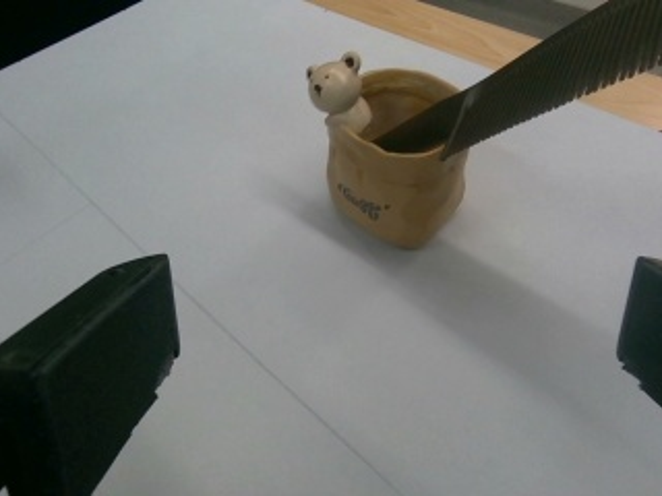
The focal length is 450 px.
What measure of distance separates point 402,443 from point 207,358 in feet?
0.369

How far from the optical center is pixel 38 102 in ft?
1.378

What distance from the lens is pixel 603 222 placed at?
0.874 feet

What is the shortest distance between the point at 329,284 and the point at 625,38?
184mm

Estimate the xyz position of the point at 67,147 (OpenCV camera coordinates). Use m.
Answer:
(-0.215, -0.082, 0.376)

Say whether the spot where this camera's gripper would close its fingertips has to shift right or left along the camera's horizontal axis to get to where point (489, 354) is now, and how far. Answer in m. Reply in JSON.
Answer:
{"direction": "right", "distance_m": 0.067}

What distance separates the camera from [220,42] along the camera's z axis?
1.467 feet

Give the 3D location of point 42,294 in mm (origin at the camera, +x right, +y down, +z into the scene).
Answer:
(-181, 29, 289)

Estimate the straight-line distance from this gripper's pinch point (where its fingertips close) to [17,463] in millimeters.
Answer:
78

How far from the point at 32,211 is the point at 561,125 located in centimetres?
39.2

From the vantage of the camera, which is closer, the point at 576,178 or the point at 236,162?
the point at 576,178

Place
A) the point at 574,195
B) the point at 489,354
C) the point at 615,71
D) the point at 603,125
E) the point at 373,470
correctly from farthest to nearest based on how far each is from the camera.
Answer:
the point at 603,125 > the point at 574,195 > the point at 489,354 > the point at 373,470 > the point at 615,71

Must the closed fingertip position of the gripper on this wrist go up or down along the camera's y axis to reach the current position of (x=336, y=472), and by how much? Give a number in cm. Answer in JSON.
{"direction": "down", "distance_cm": 9.5}

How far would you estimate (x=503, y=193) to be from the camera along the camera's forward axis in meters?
0.290

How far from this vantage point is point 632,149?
0.979ft

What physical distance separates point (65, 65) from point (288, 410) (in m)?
0.422

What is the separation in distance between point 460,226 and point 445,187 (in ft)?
0.162

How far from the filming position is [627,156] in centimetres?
29.6

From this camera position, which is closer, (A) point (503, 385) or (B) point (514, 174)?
(A) point (503, 385)

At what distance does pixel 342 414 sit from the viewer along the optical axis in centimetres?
22.1

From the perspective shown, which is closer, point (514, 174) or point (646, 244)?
point (646, 244)

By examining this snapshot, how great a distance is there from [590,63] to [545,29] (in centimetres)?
166.1

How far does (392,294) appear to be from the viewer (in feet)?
0.842

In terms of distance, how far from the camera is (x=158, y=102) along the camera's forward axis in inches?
15.70

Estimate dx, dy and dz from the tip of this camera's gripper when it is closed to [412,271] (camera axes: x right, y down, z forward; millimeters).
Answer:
(34, 6, 152)

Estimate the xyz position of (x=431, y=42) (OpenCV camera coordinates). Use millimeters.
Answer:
(101, -206, 445)

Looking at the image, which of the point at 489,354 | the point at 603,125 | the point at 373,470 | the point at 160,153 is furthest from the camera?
the point at 160,153
